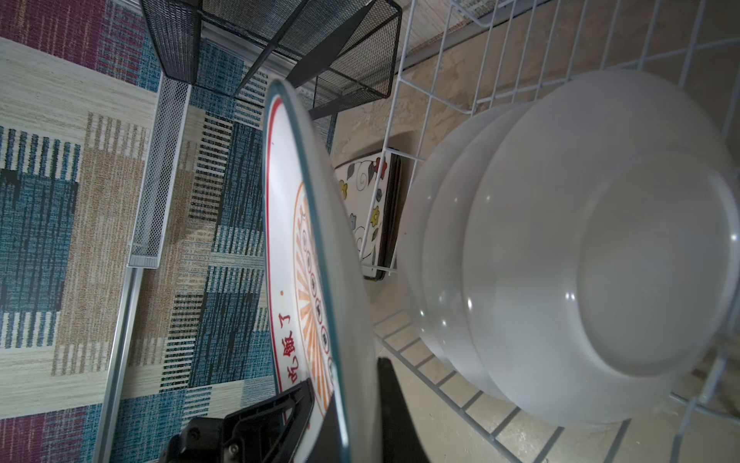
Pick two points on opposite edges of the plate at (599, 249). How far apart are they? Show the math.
Physical size ≈ 19.3 cm
Edge pixels: (601, 71), (601, 424)
Size in pixels = 424 − 71 = 353 px
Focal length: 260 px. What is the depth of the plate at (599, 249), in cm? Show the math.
Depth = focal length × physical size / size in pixels = 260 × 19.3 / 353 = 14.2 cm
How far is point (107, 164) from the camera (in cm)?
54.9
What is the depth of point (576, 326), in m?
0.13
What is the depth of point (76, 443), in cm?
58.7
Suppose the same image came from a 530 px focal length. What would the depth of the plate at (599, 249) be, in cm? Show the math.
Depth = focal length × physical size / size in pixels = 530 × 19.3 / 353 = 29.0 cm
